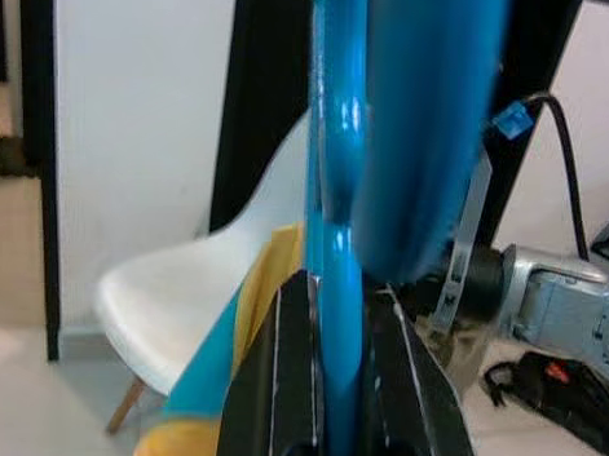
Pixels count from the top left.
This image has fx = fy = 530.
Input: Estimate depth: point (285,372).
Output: 73 millimeters
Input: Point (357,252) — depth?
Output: 68 millimeters
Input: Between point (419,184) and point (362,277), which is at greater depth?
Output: point (362,277)
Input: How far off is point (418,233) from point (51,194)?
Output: 1025 millimeters
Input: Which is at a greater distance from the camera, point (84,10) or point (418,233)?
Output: point (84,10)
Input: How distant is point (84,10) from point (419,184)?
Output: 960 millimeters
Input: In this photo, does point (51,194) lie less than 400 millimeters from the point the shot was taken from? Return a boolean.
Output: false
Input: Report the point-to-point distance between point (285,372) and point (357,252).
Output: 20 millimeters
